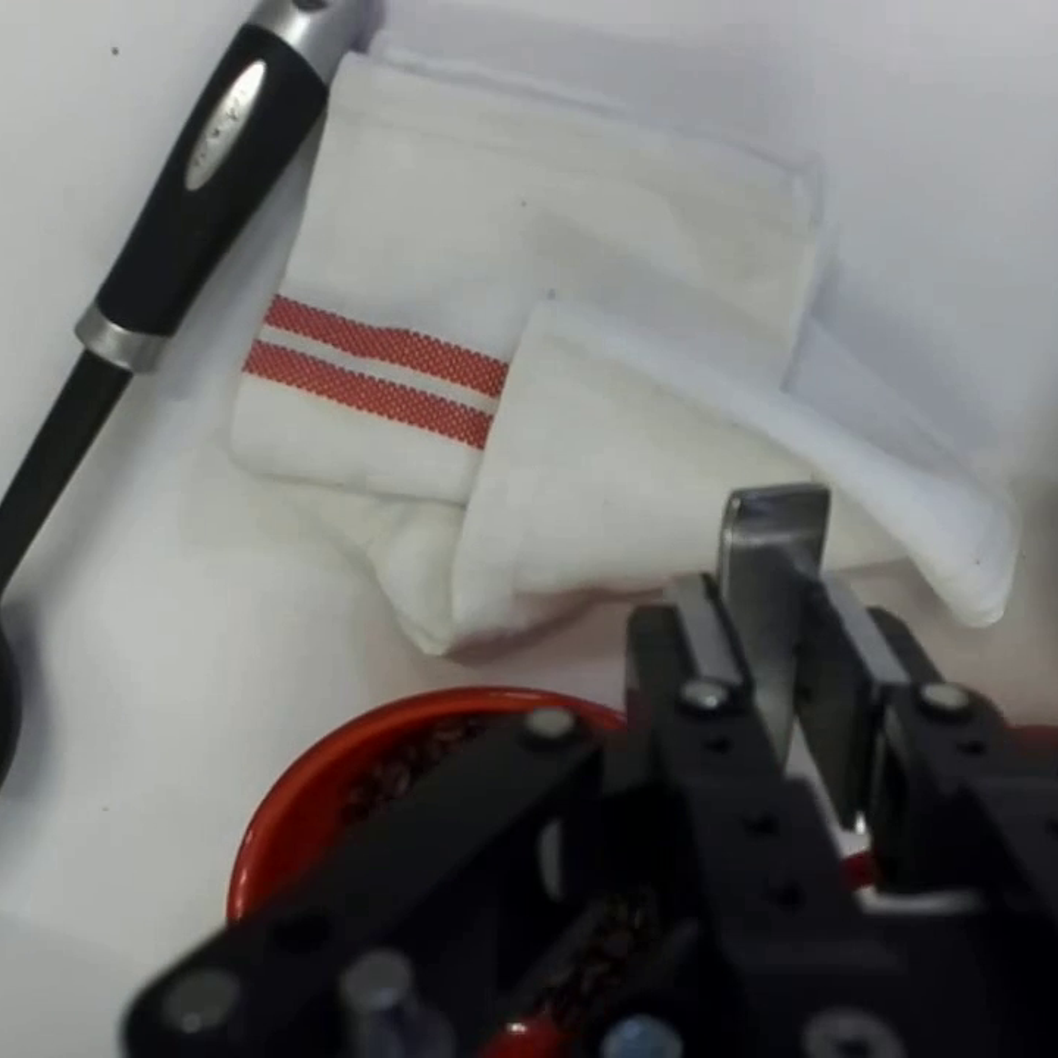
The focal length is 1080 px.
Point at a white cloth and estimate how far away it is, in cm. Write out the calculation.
Position in the image: (515, 409)
Opposite edges: (269, 316), (1010, 516)
Size in the image = √((1010 - 269)² + (516 - 316)²) = 768 px
Actual size ≈ 19.6 cm
Depth = focal length · actual size / size in the image = 1080 · 19.6 / 768 = 27.6 cm
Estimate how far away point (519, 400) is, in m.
0.268
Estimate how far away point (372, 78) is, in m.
0.282
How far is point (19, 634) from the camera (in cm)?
35.4
